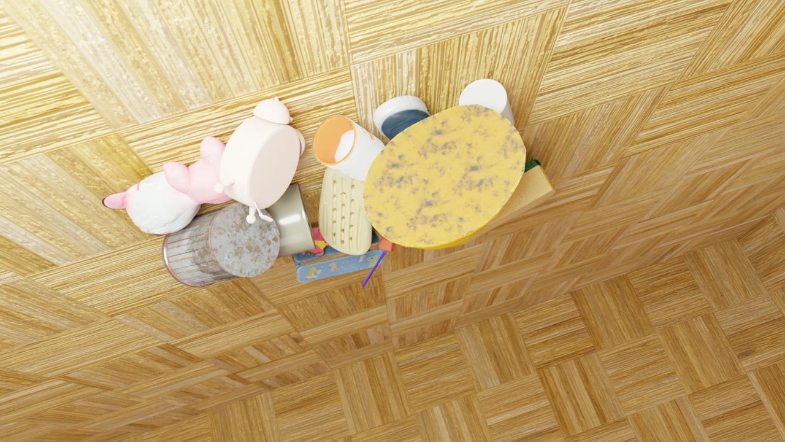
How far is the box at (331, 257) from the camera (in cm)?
132.6
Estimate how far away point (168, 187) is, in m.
0.83
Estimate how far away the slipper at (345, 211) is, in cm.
110.7
